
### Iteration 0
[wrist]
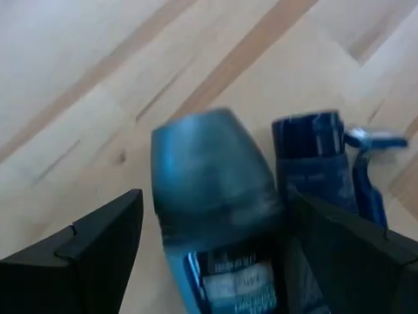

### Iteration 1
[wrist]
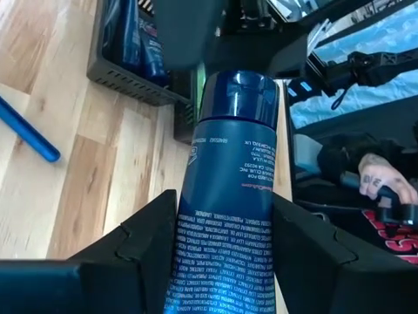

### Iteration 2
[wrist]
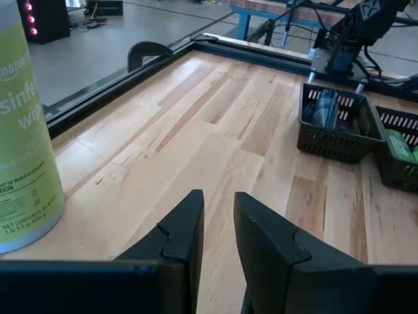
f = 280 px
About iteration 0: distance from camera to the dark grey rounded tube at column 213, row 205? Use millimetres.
Approximately 92 mm
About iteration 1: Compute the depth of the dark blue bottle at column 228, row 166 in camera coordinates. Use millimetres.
Approximately 91 mm
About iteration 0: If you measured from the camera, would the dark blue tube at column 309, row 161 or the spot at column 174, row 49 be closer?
The dark blue tube at column 309, row 161
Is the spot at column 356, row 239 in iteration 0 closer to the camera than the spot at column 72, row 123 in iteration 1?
Yep
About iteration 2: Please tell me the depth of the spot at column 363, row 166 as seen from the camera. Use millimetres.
Approximately 422 mm
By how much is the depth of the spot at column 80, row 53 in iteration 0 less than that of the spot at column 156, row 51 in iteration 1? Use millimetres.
194 mm
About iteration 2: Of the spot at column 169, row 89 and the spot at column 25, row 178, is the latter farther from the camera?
Nope
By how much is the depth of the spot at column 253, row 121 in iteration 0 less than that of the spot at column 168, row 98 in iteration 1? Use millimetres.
152 mm
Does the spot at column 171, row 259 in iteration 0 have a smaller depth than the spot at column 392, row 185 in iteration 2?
Yep
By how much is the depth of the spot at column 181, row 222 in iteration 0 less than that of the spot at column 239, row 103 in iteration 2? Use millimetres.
446 mm
